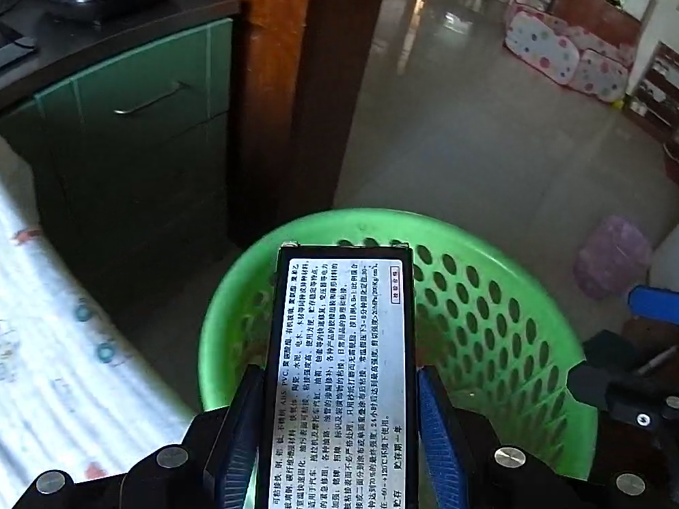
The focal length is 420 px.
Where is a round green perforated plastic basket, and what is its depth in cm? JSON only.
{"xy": [495, 335], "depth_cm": 35.3}
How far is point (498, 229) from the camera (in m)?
1.549
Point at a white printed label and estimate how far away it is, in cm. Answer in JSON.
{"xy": [339, 403], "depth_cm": 11.2}
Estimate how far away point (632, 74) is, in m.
2.788
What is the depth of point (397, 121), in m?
1.889
